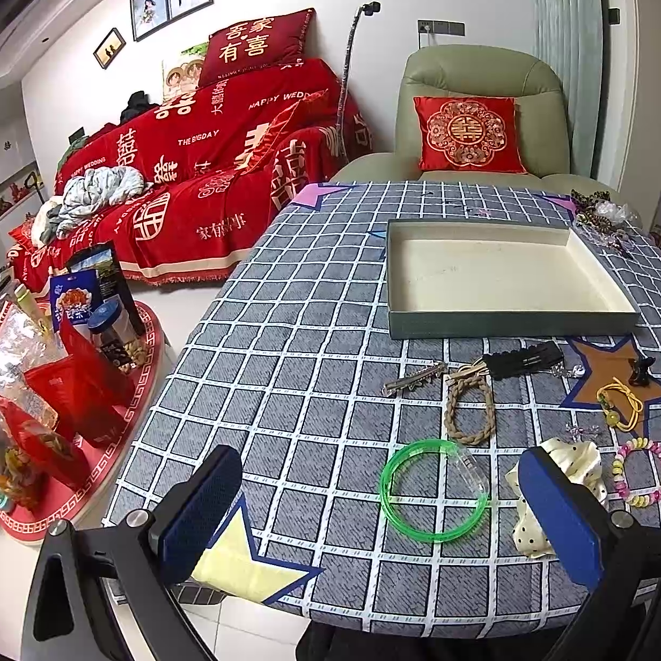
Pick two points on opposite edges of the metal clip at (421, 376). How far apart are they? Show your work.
Physical size: about 6.3 cm
Edge pixels: (382, 392), (446, 367)
Size in the image = sqrt((446 - 382)^2 + (392 - 367)^2) = 69 px
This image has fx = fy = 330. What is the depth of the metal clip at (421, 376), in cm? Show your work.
Distance from the camera = focal length * physical size / size in the image = 330 * 6.3 / 69 = 30.1 cm
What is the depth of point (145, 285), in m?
1.504
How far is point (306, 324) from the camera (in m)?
0.351
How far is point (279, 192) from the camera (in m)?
1.044
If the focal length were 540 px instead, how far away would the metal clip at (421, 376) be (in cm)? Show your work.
Distance from the camera = focal length * physical size / size in the image = 540 * 6.3 / 69 = 49.3 cm
